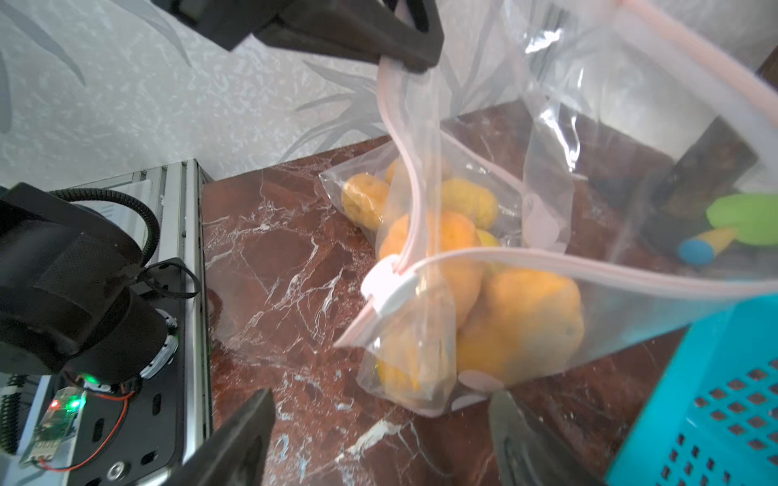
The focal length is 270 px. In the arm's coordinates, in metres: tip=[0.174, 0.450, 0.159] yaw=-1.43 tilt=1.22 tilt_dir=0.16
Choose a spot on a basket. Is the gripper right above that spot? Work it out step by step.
Basket: at (703, 438)
Spot straight below the gripper: (388, 464)
Gap right in the image ≈ 0.238 m
Gap up in the image ≈ 0.017 m
Image right, in the arm's axes = (cos(yaw), sin(yaw)) = (cos(-1.43), sin(-1.43)) = (0.140, -0.990)
Image up, in the arm's axes = (-sin(yaw), cos(yaw)) = (0.990, 0.140)
Move = gap right × image right + gap up × image up = 0.238 × (0.140, -0.990) + 0.017 × (0.990, 0.140) = (0.050, -0.233) m
Target = tip + move = (0.174, 0.450) + (0.050, -0.233) = (0.224, 0.217) m
Distance to move = √(0.050² + (-0.233)²) = 0.238 m
Lined up (within 0.02 m)? 0.238 ≥ 0.02, so no
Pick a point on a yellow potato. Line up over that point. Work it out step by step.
Yellow potato: at (366, 191)
Spot straight below the gripper: (388, 464)
Gap right in the image ≈ -0.022 m
Gap up in the image ≈ 0.227 m
Image right, in the arm's axes = (cos(yaw), sin(yaw)) = (cos(-1.43), sin(-1.43)) = (0.140, -0.990)
Image up, in the arm's axes = (-sin(yaw), cos(yaw)) = (0.990, 0.140)
Move = gap right × image right + gap up × image up = -0.022 × (0.140, -0.990) + 0.227 × (0.990, 0.140) = (0.222, 0.054) m
Target = tip + move = (0.174, 0.450) + (0.222, 0.054) = (0.396, 0.504) m
Distance to move = √(0.222² + 0.054²) = 0.228 m
Lined up before the move (within 0.02 m)? 0.228 ≥ 0.02, so no
